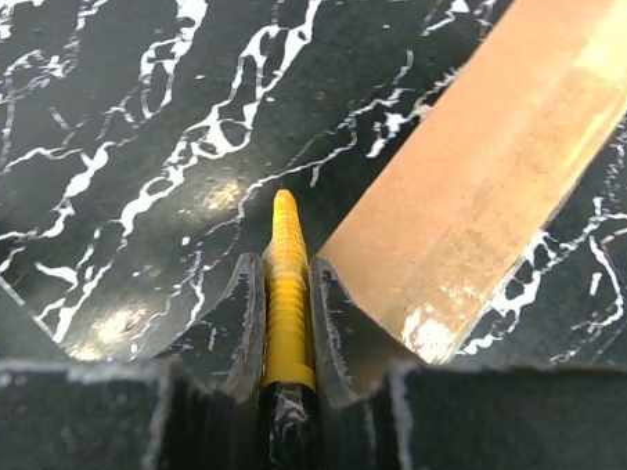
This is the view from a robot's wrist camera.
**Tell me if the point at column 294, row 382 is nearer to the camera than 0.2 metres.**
yes

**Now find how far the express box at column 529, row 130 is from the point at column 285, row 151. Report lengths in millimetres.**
approx. 130 millimetres

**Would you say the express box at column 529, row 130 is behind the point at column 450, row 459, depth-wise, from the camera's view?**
yes

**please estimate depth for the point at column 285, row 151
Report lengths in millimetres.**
approx. 272 millimetres

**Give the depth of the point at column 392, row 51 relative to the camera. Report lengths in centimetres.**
approx. 27.3 centimetres

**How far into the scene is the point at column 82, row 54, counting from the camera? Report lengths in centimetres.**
approx. 28.3 centimetres

